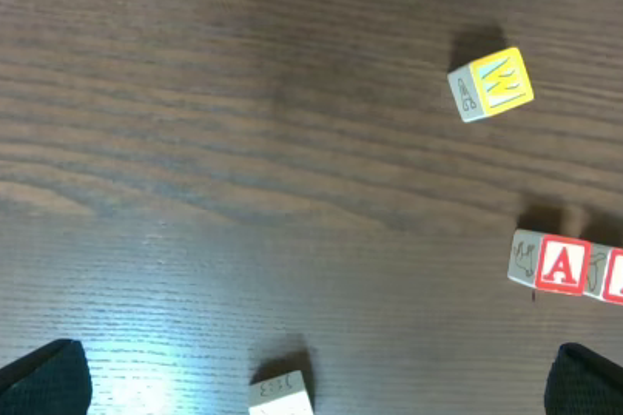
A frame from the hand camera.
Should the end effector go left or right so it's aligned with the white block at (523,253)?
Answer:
right
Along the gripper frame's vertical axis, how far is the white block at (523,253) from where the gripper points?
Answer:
down: 8.5 cm
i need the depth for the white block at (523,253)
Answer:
28.5 cm
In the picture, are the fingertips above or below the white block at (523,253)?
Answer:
below
